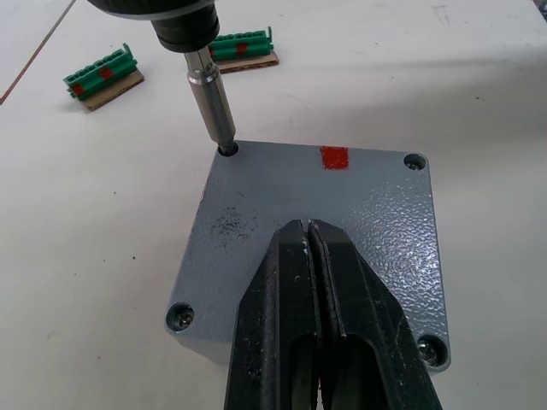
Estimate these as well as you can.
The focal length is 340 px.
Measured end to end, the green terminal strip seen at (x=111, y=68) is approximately 0.05 meters.
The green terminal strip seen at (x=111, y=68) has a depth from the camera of 0.23 meters.
